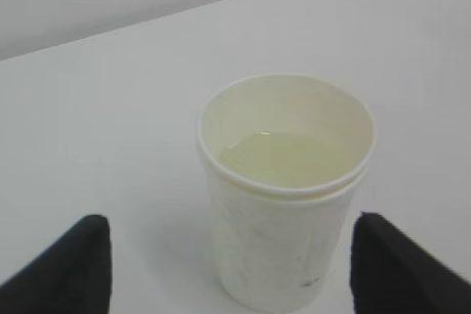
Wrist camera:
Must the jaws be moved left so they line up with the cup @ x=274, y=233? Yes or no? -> No
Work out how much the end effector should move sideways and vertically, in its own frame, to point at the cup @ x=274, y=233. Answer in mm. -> Move 17 mm right and 35 mm down.
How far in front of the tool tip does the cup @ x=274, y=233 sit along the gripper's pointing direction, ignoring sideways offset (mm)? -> Around 60 mm forward.
